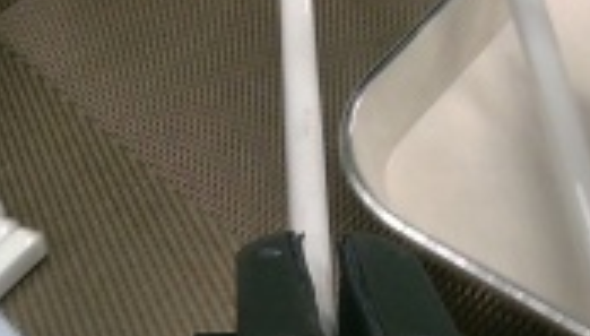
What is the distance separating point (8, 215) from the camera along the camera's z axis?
178 millimetres

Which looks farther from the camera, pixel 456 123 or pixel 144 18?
pixel 144 18

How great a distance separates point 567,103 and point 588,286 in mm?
36

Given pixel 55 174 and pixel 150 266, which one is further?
pixel 55 174

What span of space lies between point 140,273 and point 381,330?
98mm

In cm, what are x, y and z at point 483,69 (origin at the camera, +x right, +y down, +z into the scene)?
(4.5, -2.3, 18.5)

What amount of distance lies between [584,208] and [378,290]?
6.8 centimetres

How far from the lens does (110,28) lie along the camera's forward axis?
0.708 ft

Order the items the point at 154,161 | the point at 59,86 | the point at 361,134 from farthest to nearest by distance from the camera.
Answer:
the point at 59,86 → the point at 154,161 → the point at 361,134

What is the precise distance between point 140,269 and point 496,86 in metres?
0.09

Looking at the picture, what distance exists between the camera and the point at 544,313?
0.416 feet

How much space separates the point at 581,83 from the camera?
0.588ft

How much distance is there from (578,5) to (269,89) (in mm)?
81

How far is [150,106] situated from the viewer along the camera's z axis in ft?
0.64

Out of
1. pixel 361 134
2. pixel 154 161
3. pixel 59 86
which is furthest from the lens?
pixel 59 86

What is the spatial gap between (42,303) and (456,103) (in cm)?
10.7

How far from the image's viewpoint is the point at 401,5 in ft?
0.68

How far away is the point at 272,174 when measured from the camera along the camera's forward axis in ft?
0.57

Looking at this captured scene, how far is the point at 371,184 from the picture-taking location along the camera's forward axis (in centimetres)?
15.3

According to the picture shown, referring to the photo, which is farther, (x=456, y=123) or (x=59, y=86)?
(x=59, y=86)

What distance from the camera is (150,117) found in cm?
19.2

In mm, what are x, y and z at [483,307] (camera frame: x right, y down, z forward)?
(38, 28, 149)

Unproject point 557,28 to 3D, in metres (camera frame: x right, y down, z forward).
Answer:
(0.065, -0.034, 0.191)
